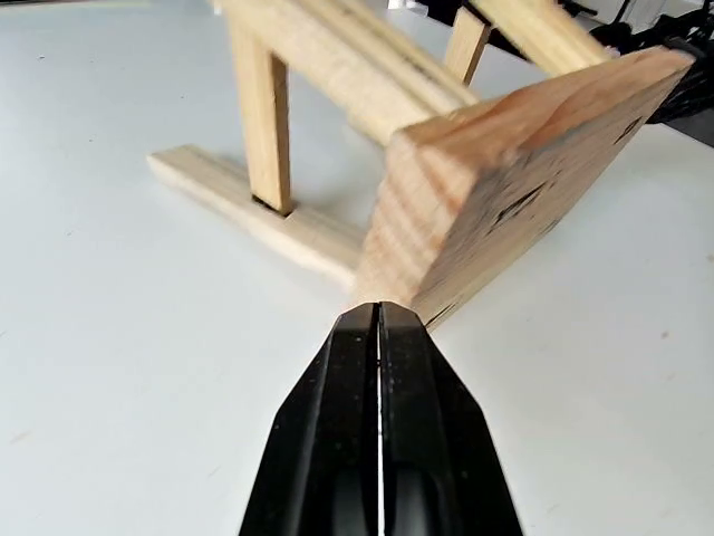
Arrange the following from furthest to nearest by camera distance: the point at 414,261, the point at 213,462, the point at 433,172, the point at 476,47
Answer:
the point at 476,47, the point at 213,462, the point at 414,261, the point at 433,172

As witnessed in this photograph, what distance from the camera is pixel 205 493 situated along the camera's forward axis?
135 millimetres

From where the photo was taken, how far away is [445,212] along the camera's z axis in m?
0.090

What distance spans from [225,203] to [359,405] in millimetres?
204

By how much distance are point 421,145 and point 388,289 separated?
5.1cm

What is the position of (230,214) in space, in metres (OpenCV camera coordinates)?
(-0.093, -0.050, 0.226)

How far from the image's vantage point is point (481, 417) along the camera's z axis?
0.061m

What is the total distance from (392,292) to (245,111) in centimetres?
14.3

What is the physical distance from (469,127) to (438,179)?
0.75 inches

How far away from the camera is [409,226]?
10.1 centimetres

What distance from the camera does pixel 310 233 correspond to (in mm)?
219

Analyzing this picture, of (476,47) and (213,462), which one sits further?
(476,47)

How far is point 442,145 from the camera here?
0.086m

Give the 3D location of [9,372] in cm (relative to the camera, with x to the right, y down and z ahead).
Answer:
(-16.4, 3.7, 15.2)

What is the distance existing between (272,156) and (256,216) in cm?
4.1

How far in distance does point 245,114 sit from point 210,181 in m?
0.064

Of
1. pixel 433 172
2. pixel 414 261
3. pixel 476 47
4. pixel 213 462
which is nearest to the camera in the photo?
pixel 433 172

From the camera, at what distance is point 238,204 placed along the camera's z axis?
0.730ft

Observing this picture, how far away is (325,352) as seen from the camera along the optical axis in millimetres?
72

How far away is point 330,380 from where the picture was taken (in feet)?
0.214

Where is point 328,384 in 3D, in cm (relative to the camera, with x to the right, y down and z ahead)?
(-0.8, 1.8, 6.4)
